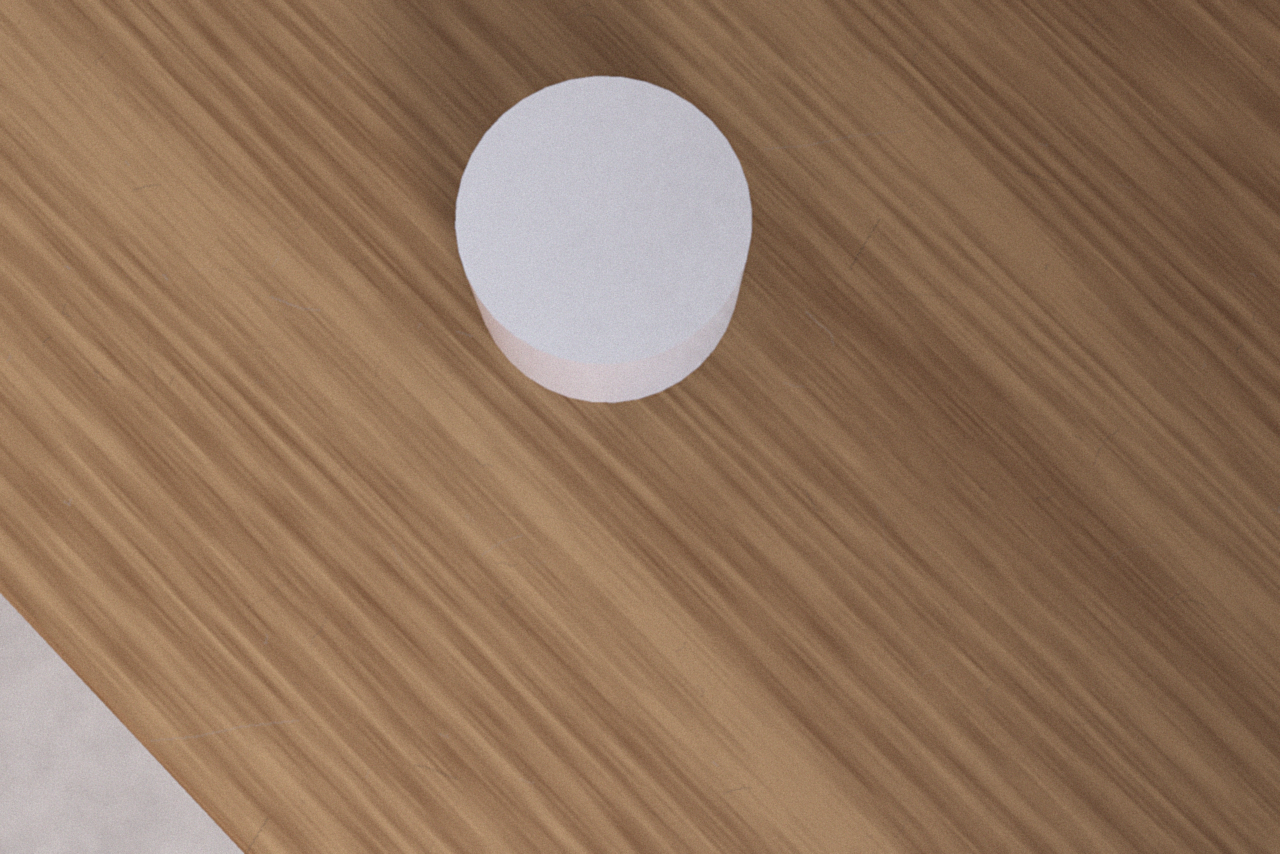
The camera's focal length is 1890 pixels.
pixel [658, 274] distance from lens - 34.5 cm.
camera depth of the cylinder at pixel [604, 236] - 34.6 cm.
range to pixel [949, 824] - 37.1 cm.
estimated depth of pixel [798, 563] - 37.9 cm.
point-to-point distance pixel [637, 255]–the cylinder at pixel [604, 236] - 0.7 cm.
distance from camera to pixel [637, 255] - 34.5 cm.
